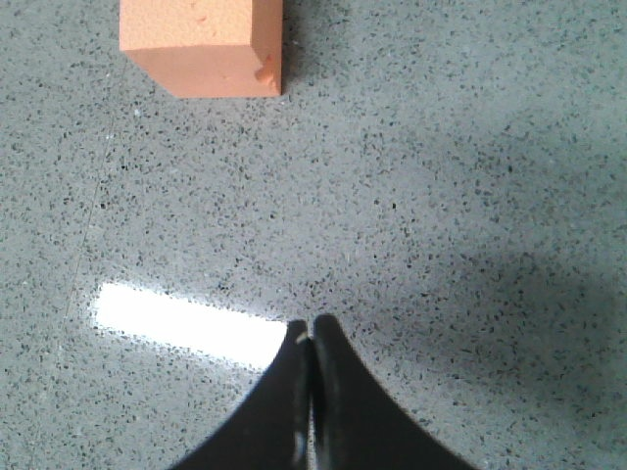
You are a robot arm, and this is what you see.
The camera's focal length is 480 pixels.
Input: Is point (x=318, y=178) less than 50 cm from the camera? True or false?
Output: True
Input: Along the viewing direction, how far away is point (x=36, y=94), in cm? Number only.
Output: 29
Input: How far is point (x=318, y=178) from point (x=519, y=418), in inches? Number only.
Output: 6
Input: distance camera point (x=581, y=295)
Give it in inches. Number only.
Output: 9
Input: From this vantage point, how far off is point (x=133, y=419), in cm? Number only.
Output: 26
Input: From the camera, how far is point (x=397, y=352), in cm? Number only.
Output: 24
